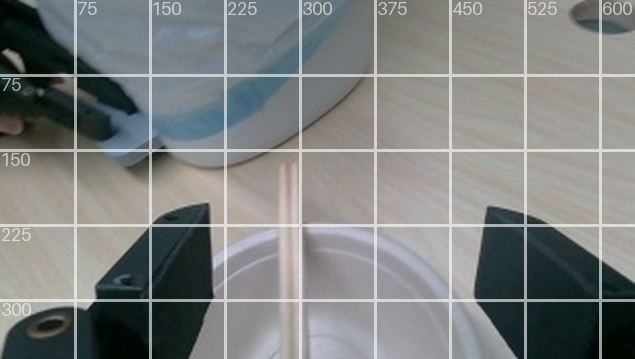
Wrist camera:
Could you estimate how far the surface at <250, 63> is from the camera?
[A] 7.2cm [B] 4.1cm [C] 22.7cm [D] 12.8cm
C
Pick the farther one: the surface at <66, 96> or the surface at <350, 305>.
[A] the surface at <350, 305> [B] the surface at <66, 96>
B
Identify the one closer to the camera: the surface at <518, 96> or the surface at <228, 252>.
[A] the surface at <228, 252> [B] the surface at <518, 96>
A
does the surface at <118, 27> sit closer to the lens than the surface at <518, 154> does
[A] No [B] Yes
B
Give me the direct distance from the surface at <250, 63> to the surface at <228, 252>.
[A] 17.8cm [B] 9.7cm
B
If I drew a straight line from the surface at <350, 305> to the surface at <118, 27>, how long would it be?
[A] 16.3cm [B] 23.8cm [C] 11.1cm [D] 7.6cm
A
